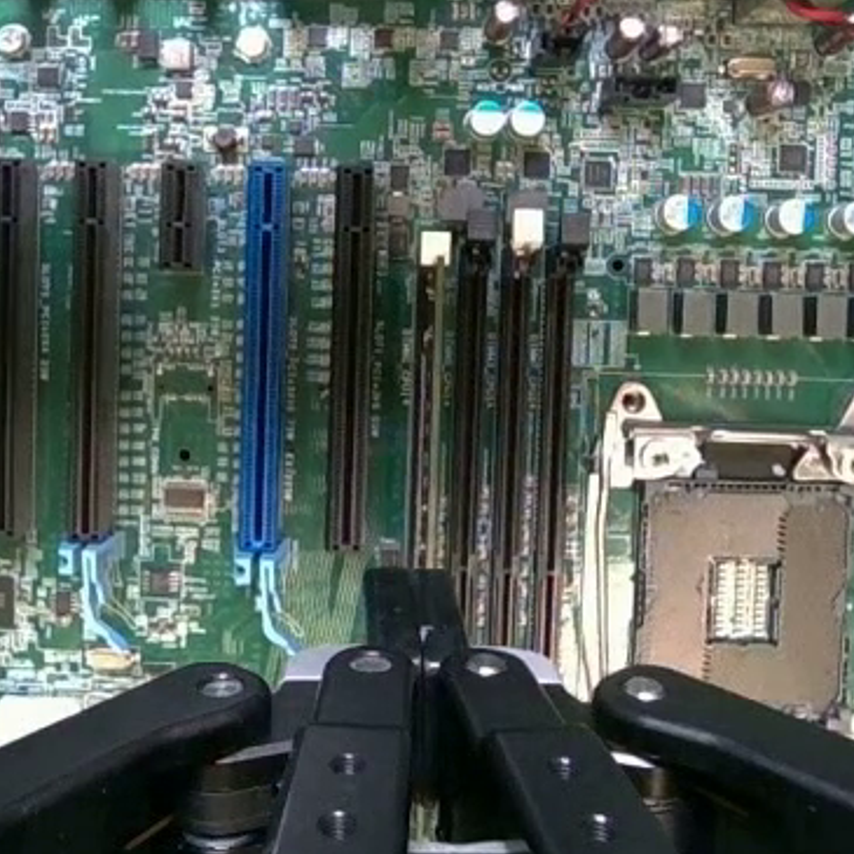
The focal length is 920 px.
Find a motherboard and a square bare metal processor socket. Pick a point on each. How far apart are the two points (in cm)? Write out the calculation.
Motherboard: at (171, 469), depth: about 22.6 cm
Square bare metal processor socket: at (749, 583), depth: about 22.0 cm
Difference across the image: about 14.2 cm
Depth difference = 22.6 - 22.0 = 0.6 cm
Total distance = sqrt(difference across the image^2 + depth difference^2) = sqrt(14.2^2 + 0.6^2) = 14.2 cm
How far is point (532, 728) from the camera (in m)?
0.096
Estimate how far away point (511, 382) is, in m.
0.217
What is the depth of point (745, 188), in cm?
21.9
